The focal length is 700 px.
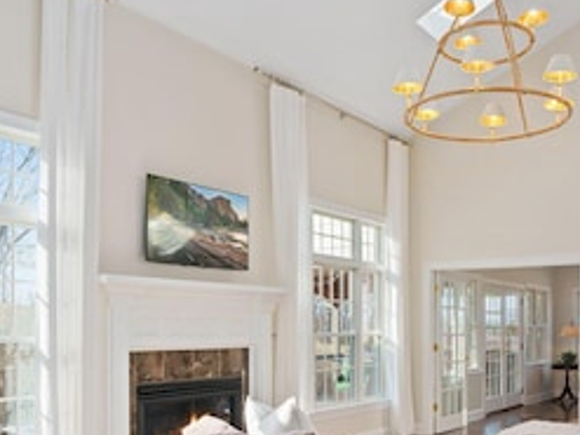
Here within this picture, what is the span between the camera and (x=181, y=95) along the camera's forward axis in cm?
580

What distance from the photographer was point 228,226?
601 centimetres

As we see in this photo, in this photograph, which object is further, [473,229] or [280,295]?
[473,229]

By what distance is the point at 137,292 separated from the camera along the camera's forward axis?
511 centimetres

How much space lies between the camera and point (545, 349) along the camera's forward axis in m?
11.5

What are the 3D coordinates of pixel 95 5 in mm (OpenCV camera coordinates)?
(-1260, -1351, 5082)

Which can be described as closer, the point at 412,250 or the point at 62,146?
the point at 62,146

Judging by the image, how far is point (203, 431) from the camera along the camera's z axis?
10.8 feet

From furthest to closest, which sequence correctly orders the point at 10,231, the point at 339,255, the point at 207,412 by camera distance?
the point at 339,255
the point at 207,412
the point at 10,231

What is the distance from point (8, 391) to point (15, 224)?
1060 mm

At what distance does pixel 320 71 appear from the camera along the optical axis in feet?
22.5

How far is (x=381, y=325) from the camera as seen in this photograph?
309 inches

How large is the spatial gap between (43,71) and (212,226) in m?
1.72

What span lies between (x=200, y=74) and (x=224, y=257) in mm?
1471

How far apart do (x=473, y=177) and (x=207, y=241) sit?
349 cm

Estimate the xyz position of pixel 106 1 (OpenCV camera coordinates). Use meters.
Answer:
(-1.22, -1.42, 5.23)

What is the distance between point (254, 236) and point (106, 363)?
6.40ft

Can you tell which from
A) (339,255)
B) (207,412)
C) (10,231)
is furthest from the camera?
(339,255)

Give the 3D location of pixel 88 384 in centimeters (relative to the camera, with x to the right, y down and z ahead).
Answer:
(-133, 112, 470)

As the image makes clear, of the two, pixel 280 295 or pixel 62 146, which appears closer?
pixel 62 146

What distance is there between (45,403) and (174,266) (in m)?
1.50

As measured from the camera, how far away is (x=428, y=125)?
8.41 metres

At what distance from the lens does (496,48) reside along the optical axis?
749cm
